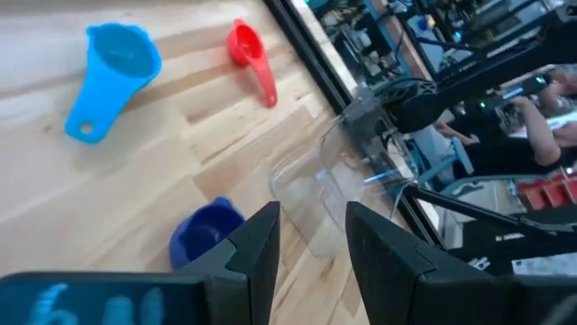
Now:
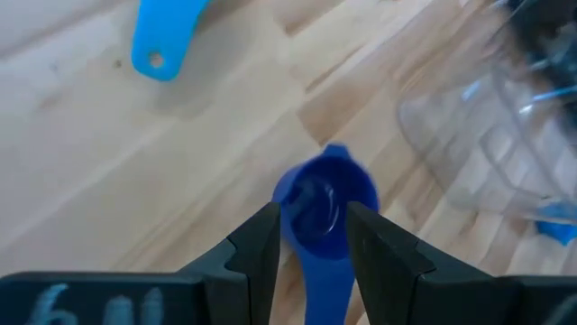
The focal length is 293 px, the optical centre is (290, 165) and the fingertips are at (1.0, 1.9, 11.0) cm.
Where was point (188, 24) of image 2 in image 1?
[117, 106]
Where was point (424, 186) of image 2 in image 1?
[292, 239]
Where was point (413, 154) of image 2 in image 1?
[283, 215]
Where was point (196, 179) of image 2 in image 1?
[107, 222]
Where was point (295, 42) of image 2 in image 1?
[194, 129]
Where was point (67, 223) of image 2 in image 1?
out of view
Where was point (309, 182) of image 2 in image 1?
[200, 226]
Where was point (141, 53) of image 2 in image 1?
[75, 122]
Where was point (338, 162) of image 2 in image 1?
[224, 211]
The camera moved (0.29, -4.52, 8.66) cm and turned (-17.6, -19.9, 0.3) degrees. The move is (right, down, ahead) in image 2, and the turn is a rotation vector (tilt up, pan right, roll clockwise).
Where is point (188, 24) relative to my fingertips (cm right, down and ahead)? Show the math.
Match in image 1: (117, 106)
Lens distortion: small
Without the rotation = (117, 106) rotated by (17.6, 19.9, -0.3) degrees = (224, 18)
Parallax in x = 224 - 188 = 36 px
Pixels from centre = 224 - 290 = -66 px
Depth = (focal length * move right - pixels from centre * move ahead) / parallax = (293 * 0.29 - (-66) * 8.66) / 36 = (84.97 - (-571.56)) / 36 = 656.53 / 36 = 18.2 cm
Right of the camera = (x - centre x) * depth / focal length = (188 - 290) * 18.2 / 293 = -6.3 cm
Down from the camera = (y - centre y) * depth / focal length = (24 - 165) * 18.2 / 293 = -8.8 cm
Offset = (right, down, depth) - fingertips = (-6.3, -8.8, 18.2) - (1.0, 1.9, 11.0) = (-7.3, -10.7, 7.2) cm
Is that point where the fingertips would close? no
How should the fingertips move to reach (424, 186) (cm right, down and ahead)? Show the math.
Match in image 1: (292, 239)
Lens distortion: small
Without the rotation = (292, 239) rotated by (17.6, 19.9, -0.3) degrees = (398, 148)
Parallax in y = 148 - 186 = -38 px
Pixels from centre = 148 - 165 = -17 px
Depth = (focal length * move down - pixels from centre * move ahead) / parallax = (293 * (-4.52) - (-17) * 8.66) / (-38) = (-1324.36 - (-147.22)) / (-38) = -1177.14 / (-38) = 31.0 cm
Right of the camera = (x - centre x) * depth / focal length = (424 - 290) * 31.0 / 293 = 14.2 cm
Down from the camera = (y - centre y) * depth / focal length = (186 - 165) * 31.0 / 293 = 2.2 cm
Offset = (right, down, depth) - fingertips = (14.2, 2.2, 31.0) - (1.0, 1.9, 11.0) = (13.2, 0.3, 20.0) cm
Is that point where the fingertips would close? no
